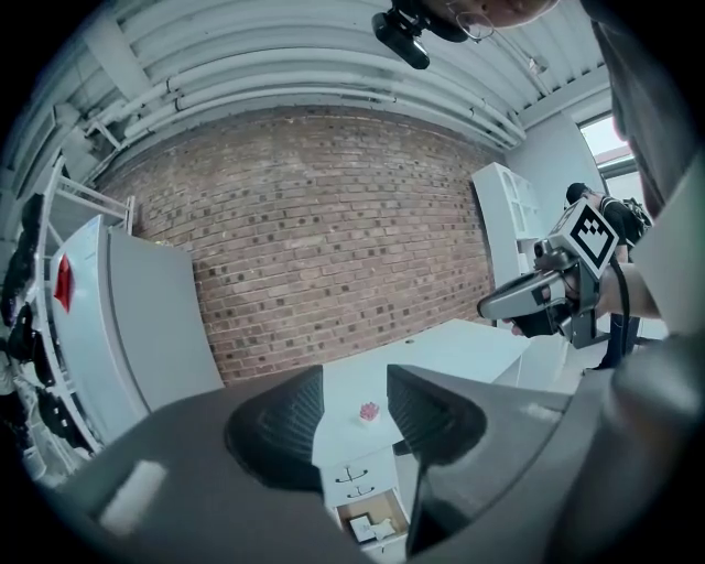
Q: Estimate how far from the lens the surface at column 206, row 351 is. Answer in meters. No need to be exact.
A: Depth: 0.64 m.
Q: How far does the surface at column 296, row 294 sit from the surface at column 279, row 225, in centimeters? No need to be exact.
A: 39 cm
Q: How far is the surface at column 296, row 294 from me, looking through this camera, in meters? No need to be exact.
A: It's 0.86 m away.
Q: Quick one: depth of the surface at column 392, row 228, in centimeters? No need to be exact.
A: Close to 101 cm.
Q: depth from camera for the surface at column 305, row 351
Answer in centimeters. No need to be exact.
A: Estimated at 87 cm.
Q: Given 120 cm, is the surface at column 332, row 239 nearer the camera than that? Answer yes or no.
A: Yes.
